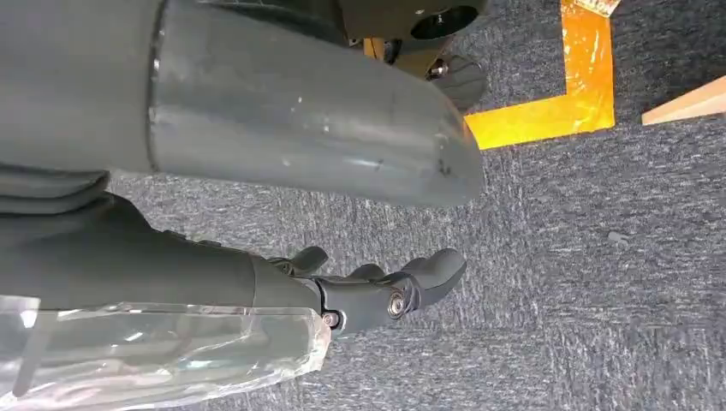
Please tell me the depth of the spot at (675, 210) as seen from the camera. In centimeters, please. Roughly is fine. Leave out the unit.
49
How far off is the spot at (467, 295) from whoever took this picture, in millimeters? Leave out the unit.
605
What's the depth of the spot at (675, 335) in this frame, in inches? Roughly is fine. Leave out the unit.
20
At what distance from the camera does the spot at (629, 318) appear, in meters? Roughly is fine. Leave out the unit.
0.52
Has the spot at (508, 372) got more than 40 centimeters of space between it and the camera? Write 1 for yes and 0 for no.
1
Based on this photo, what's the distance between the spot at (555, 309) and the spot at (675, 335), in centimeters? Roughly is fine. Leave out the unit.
15
